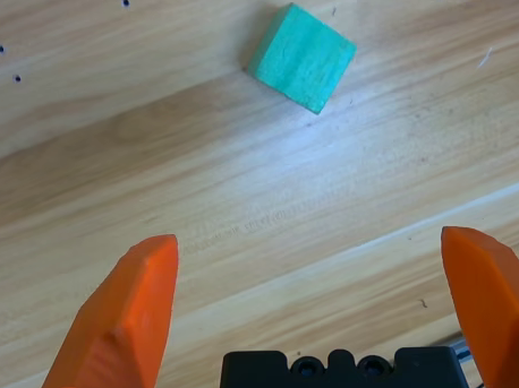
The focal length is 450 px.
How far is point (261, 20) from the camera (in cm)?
25.1
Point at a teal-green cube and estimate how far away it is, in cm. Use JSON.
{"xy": [303, 55], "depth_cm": 22.4}
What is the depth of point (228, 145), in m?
0.274
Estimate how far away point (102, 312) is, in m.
0.098
